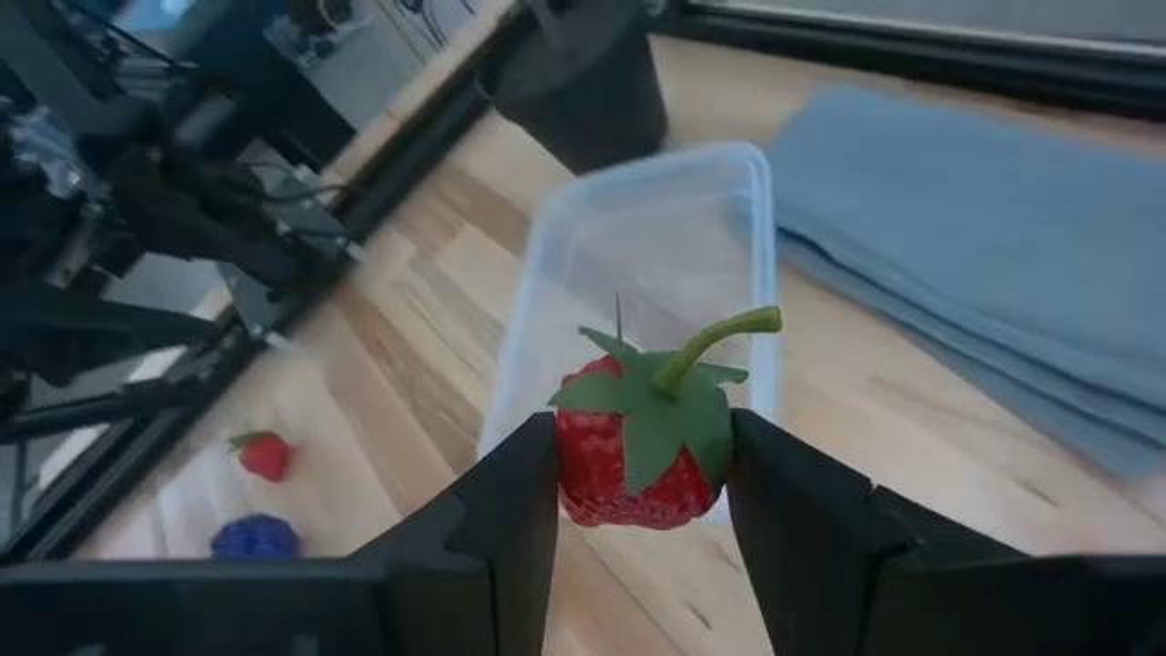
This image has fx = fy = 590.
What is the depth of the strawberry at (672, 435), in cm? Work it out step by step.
Physical span: about 2.9 cm
Opposite edges: (663, 352), (682, 524)
Span in the image = sqrt((682 - 663)^2 + (524 - 352)^2) = 173 px
Distance from the camera = focal length * physical span / span in the image = 590 * 2.9 / 173 = 9.9 cm
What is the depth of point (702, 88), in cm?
43.8
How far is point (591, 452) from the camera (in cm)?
9.3
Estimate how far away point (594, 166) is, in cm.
41.9
